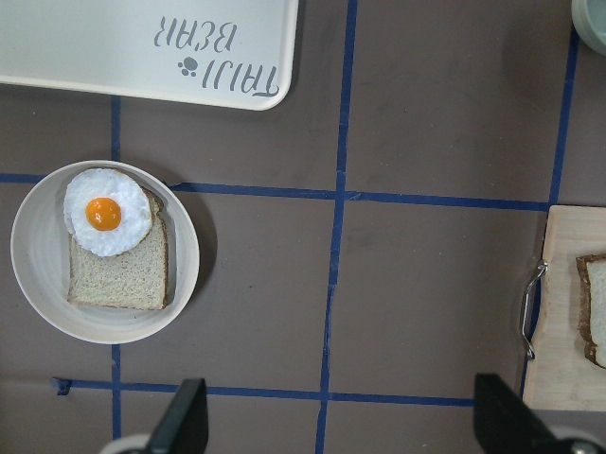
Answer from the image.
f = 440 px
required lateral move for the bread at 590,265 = Right
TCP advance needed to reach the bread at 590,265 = 31 cm
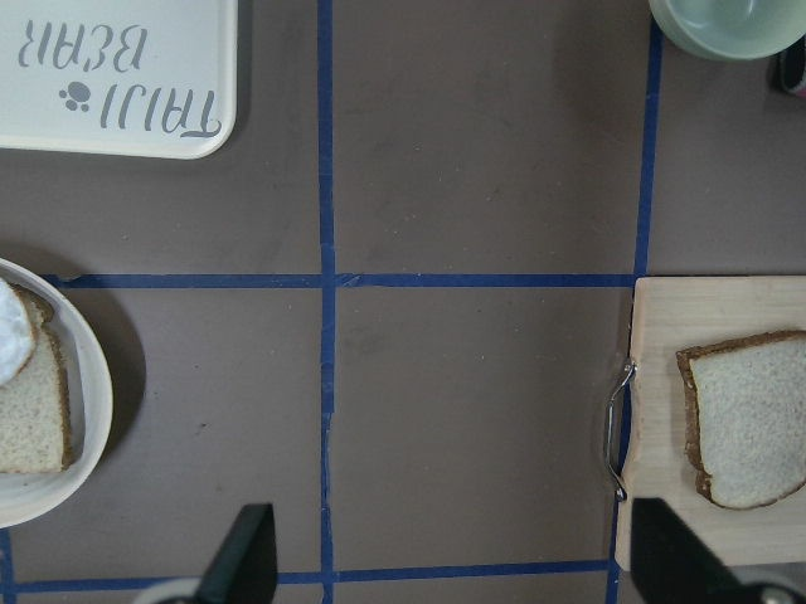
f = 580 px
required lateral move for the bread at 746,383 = Right
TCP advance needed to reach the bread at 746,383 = 28 cm
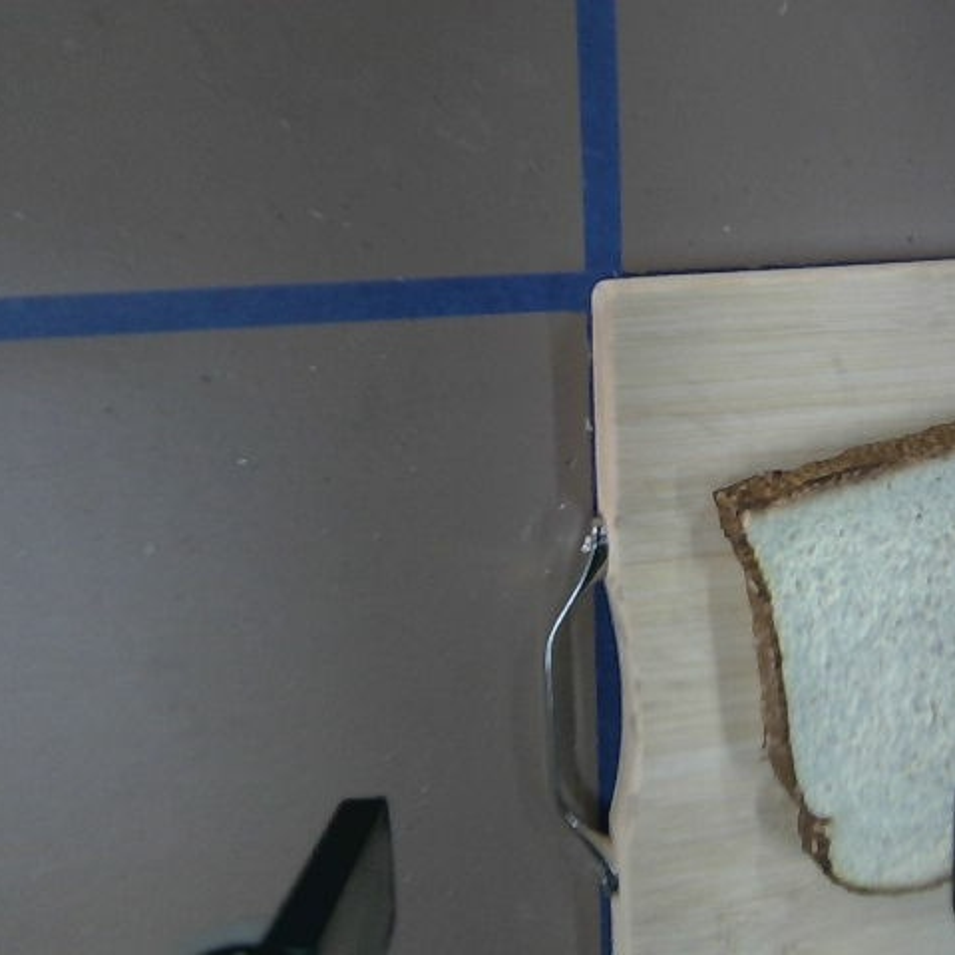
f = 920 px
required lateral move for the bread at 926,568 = Right
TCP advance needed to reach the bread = 9 cm
